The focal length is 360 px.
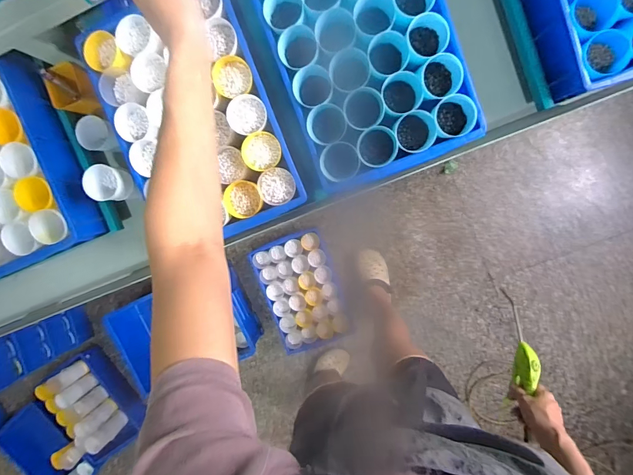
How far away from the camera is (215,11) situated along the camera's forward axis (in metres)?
0.577

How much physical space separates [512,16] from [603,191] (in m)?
0.892

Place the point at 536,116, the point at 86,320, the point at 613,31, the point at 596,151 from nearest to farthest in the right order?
the point at 613,31 → the point at 536,116 → the point at 596,151 → the point at 86,320

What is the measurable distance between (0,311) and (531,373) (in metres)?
1.463

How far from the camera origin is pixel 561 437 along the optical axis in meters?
0.519

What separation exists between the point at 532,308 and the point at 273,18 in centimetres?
121.3

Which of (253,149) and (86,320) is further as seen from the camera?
(86,320)

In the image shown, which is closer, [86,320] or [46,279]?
[46,279]

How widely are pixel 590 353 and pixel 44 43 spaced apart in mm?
1733

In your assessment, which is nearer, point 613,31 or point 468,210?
point 613,31

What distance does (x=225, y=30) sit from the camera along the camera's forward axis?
577 mm

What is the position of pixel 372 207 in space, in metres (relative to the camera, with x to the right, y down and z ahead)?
(0.202, -0.106, 1.276)

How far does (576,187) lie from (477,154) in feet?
1.145

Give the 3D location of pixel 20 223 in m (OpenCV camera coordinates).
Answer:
(-0.525, -0.025, 0.632)

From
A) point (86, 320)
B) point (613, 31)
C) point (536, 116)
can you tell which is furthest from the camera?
point (86, 320)

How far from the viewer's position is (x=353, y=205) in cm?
129.5

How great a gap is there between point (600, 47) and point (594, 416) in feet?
4.242

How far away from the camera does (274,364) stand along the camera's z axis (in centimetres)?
139.2

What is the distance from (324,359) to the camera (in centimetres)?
139.2

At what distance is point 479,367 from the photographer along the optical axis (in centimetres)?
129.9

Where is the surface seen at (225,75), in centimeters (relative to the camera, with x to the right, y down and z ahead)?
(-14.9, -26.6, 58.5)

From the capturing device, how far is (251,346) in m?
1.257

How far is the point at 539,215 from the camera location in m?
1.143
